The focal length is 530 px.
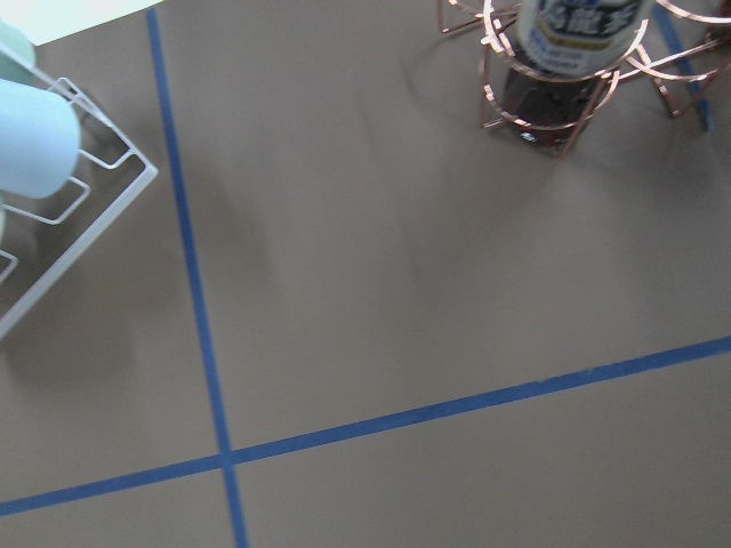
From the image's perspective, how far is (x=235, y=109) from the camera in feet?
1.45

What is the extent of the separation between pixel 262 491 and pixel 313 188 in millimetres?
229

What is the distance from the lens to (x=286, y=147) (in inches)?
16.88

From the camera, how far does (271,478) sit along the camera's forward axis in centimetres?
38.3

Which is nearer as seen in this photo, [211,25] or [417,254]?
[417,254]

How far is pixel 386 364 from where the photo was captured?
1.260ft

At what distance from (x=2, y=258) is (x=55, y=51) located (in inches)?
7.72

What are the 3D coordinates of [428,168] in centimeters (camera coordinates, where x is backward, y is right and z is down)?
(-40.6, 4.8, -8.3)

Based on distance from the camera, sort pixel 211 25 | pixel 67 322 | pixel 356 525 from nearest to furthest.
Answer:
pixel 356 525, pixel 67 322, pixel 211 25

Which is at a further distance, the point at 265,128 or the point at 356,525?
the point at 265,128

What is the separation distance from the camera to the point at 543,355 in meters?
0.37

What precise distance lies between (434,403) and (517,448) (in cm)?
6.2

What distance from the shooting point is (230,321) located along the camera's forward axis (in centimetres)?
41.0

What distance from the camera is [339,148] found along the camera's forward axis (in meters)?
0.42

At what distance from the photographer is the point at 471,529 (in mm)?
355

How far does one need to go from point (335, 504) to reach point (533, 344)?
17.8cm

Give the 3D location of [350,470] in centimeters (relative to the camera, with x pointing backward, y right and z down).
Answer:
(-37.5, -1.1, 13.7)

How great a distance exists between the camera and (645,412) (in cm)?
35.0

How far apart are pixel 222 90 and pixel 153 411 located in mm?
267

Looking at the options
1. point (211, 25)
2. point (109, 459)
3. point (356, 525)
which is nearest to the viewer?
point (356, 525)

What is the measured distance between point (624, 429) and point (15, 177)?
428 millimetres

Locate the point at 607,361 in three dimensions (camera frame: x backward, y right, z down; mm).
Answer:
(-360, 163, 57)
